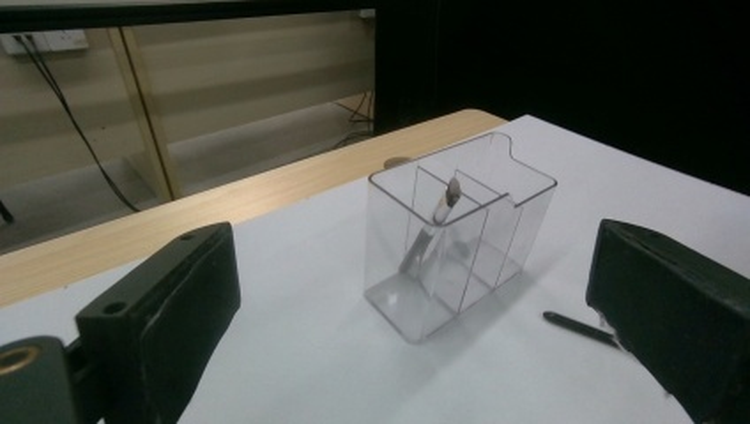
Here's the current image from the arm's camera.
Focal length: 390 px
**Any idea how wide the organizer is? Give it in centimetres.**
14.6

